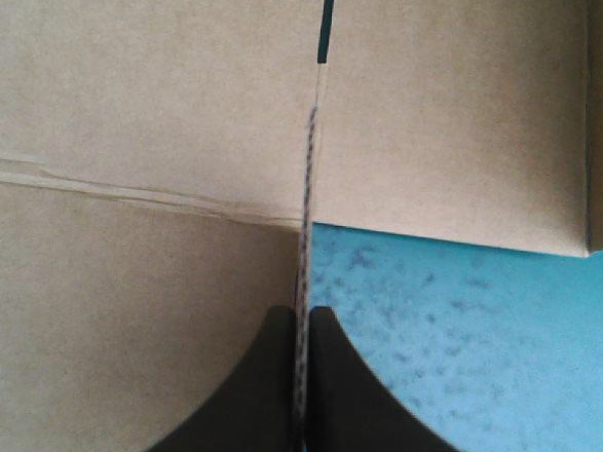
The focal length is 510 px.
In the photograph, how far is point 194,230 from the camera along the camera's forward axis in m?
0.18

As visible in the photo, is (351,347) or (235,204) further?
(235,204)

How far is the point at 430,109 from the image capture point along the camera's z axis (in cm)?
20.2

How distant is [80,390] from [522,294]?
0.16 meters

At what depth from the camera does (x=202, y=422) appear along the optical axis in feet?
0.24

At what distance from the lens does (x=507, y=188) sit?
0.20 metres

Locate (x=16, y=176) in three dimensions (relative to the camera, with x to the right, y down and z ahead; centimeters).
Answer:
(-9.5, -1.7, 16.9)

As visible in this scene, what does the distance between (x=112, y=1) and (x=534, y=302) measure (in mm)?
195

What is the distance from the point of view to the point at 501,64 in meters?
0.21

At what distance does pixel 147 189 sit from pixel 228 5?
77mm

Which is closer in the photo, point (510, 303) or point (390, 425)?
point (390, 425)

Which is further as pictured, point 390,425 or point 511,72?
point 511,72

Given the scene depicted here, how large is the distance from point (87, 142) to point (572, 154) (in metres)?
0.19

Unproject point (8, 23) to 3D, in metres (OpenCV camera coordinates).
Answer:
(-0.102, -0.071, 0.175)

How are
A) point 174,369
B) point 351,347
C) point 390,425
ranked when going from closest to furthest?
point 390,425 → point 351,347 → point 174,369

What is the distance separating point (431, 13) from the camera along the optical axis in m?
0.21

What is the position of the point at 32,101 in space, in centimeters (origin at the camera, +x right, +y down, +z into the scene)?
(-9.2, -4.3, 17.3)

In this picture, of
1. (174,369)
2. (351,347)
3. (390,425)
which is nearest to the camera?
(390,425)

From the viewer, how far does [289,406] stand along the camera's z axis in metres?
0.09

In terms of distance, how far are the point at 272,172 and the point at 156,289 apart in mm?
58

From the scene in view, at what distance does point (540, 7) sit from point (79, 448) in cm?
24.5

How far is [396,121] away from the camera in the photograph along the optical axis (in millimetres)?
199

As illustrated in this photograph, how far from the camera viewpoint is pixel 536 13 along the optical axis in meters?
0.22
